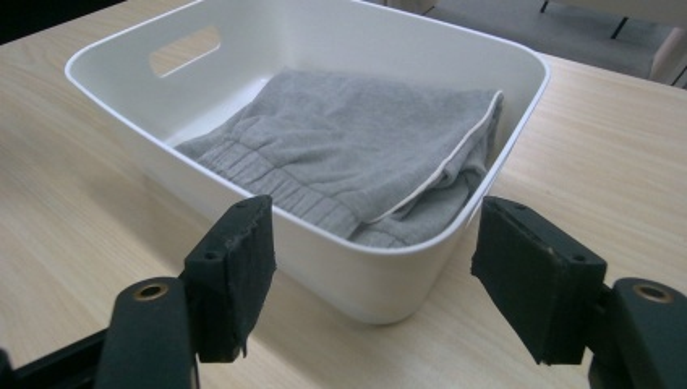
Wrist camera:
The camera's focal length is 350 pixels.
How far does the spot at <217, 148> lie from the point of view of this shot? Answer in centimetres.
25.5

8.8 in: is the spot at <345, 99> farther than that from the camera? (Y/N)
Y

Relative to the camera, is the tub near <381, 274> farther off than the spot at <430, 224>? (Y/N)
N

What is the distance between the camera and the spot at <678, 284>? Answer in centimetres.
22.6

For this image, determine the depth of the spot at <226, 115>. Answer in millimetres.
342

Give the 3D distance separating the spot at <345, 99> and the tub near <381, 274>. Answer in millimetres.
194

